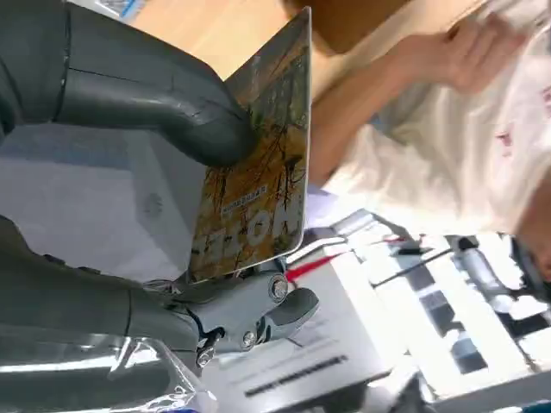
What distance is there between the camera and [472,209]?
0.686 metres

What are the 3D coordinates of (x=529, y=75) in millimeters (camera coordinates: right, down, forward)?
(464, -242, 730)

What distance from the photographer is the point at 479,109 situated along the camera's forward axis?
0.683 meters

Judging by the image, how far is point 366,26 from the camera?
254 mm

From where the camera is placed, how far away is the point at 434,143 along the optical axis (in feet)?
2.280

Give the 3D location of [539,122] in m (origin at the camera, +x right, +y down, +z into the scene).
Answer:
(0.494, -0.158, 0.749)

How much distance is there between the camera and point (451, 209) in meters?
0.681

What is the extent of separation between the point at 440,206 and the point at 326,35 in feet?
1.598

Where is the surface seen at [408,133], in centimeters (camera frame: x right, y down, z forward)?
(24.0, -13.4, 70.8)

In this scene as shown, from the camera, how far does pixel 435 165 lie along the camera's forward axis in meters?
0.676

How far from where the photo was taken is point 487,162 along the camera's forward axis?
2.253 ft

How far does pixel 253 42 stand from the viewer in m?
0.416

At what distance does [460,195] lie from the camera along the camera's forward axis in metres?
0.677
